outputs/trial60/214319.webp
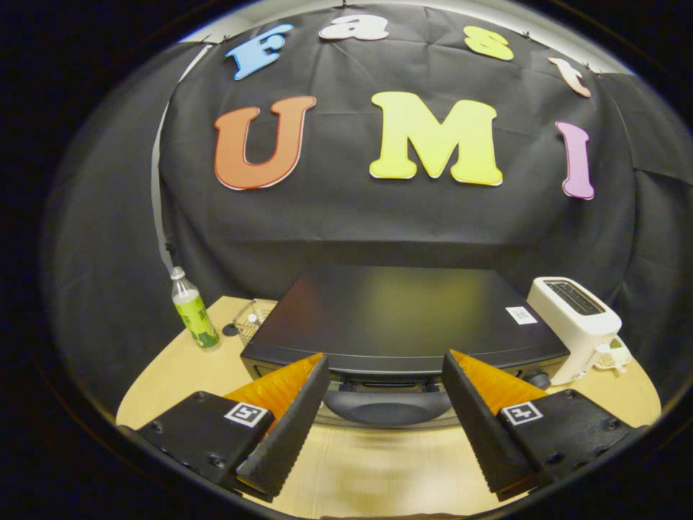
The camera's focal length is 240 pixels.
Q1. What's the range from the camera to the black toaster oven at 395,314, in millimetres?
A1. 243 mm

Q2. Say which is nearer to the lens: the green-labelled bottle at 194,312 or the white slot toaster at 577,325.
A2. the white slot toaster

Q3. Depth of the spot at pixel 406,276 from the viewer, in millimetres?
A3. 330 mm

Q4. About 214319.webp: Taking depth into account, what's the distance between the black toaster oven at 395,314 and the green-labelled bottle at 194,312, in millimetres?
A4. 375 mm

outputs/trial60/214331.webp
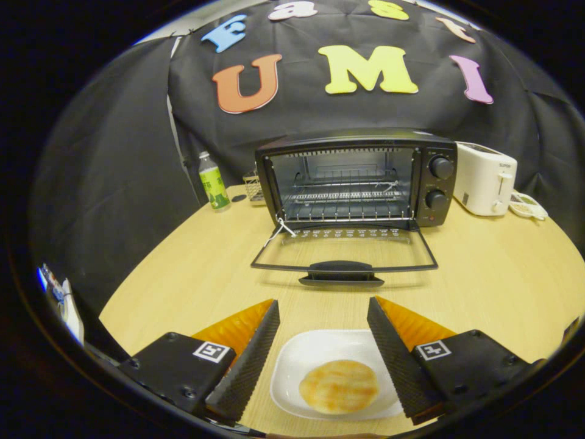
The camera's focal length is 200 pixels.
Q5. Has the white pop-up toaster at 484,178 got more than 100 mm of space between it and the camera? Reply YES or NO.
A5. YES

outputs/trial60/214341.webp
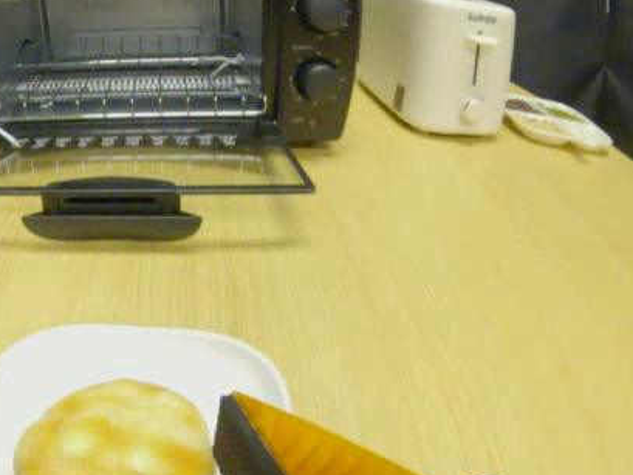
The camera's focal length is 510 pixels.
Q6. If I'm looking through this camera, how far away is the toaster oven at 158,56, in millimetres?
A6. 517 mm

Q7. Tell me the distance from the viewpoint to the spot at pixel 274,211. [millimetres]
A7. 369 mm

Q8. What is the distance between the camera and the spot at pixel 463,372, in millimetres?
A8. 263 mm

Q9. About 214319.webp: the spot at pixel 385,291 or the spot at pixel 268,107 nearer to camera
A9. the spot at pixel 385,291

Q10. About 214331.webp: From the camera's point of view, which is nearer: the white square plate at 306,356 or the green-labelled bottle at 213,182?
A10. the white square plate

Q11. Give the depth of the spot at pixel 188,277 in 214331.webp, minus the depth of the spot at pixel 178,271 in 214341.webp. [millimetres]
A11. 45 mm

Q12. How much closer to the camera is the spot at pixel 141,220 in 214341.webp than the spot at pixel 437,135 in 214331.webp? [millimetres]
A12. 218 mm

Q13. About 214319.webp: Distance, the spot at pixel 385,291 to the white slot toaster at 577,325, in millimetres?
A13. 300 mm

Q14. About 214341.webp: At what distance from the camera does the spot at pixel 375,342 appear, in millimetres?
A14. 273 mm

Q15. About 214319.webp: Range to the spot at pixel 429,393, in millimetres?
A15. 147 mm

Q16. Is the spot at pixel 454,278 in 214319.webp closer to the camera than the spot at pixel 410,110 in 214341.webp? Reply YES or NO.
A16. YES

